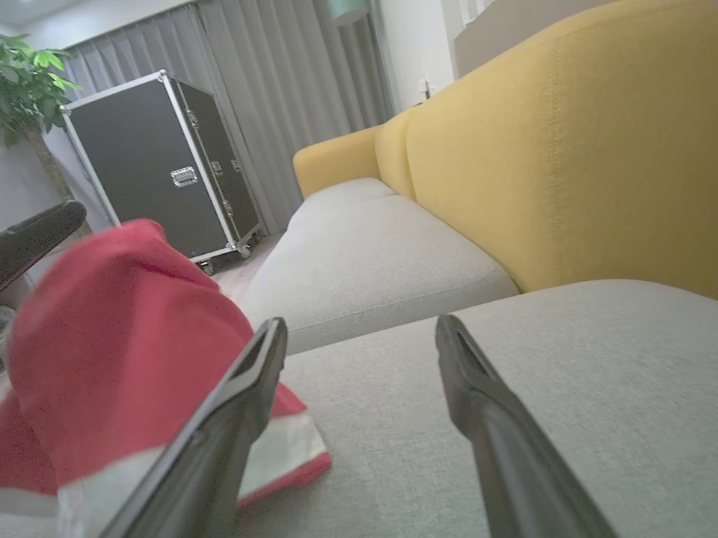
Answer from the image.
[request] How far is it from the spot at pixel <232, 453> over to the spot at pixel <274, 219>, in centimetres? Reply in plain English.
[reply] The estimated distance from the spot at pixel <274, 219> to the spot at pixel <232, 453> is 368.7 centimetres.
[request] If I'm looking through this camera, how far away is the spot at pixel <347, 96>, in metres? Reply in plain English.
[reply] The z-distance from the camera to the spot at pixel <347, 96> is 3.359 metres.
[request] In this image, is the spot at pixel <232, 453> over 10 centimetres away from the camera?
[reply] No.
